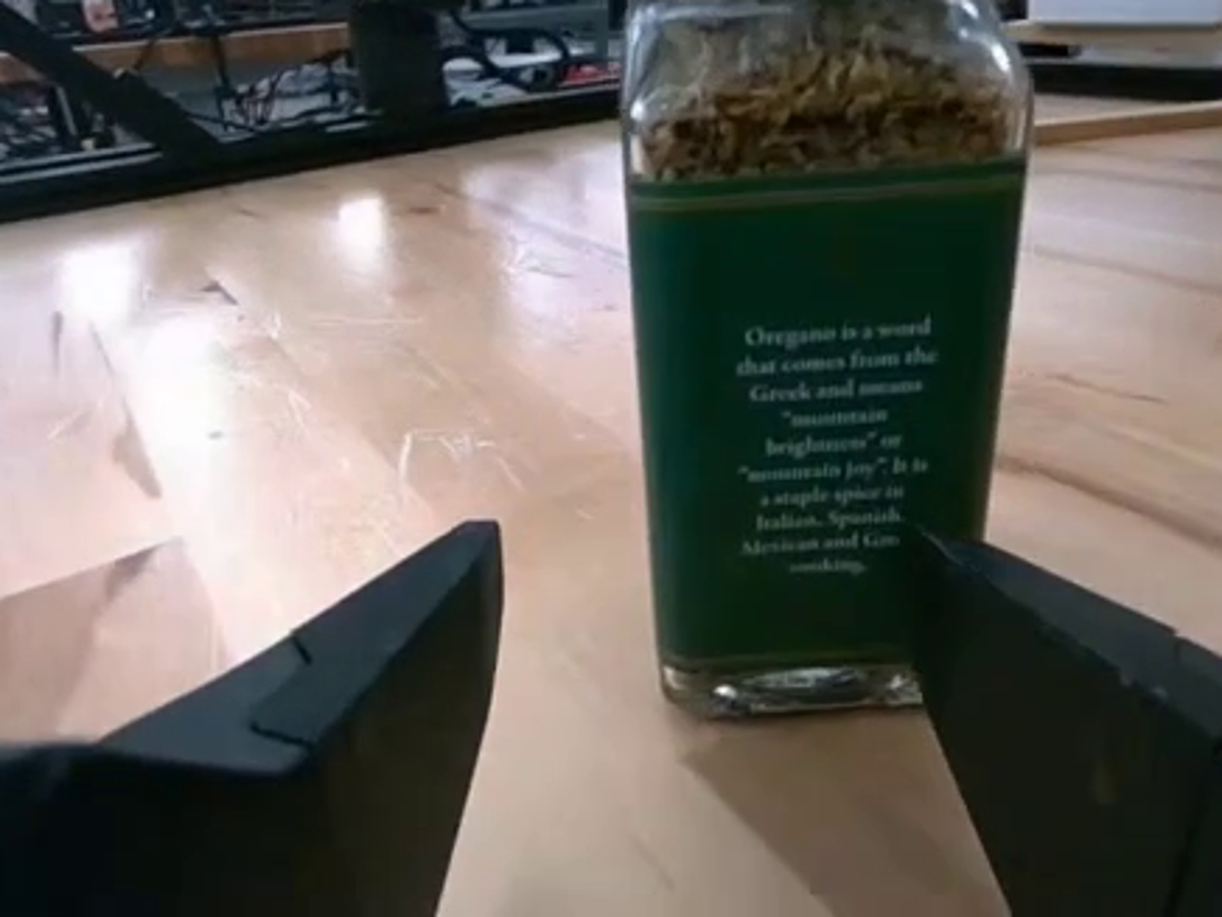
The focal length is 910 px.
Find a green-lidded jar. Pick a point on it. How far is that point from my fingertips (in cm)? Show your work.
Where the fingertips would meet: pixel (713, 567), depth ≈ 10.9 cm
Green-lidded jar: pixel (828, 77), depth ≈ 9.1 cm
Forward = object depth - fingertip depth = 9.1 - 10.9 = -1.8 cm
Right of the fingertips ≈ 1.0 cm
Down from the fingertips ≈ -5.2 cm
Total distance = sqrt(forward^2 + right^2 + down^2) = sqrt((-1.8)^2 + 1.0^2 + (-5.2)^2) = 5.6 cm
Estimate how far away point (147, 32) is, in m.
1.753
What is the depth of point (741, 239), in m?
0.096
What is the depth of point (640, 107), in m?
0.096
